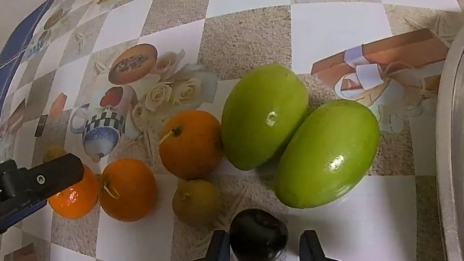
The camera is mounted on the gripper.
Would the dark cherry turn out too wide for fingers spreading to 64 millimeters?
A: Yes
B: No
B: No

what's the camera-frame offset from the dark cherry at (259, 239) to the small brownish fruit at (196, 200) (left/right, up/down, forward/back)?
A: right by 31 millimeters, up by 16 millimeters, forward by 11 millimeters
B: left by 31 millimeters, up by 16 millimeters, forward by 11 millimeters
B: left by 31 millimeters, up by 16 millimeters, forward by 11 millimeters

